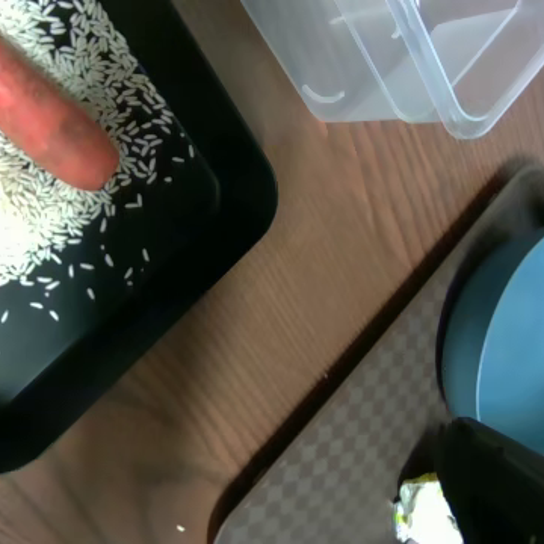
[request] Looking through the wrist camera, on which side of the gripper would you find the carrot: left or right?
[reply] left
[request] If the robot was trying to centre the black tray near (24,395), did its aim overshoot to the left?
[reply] no
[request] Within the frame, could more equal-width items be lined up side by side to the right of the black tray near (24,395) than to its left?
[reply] yes
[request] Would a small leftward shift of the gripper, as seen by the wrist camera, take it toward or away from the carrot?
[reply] toward
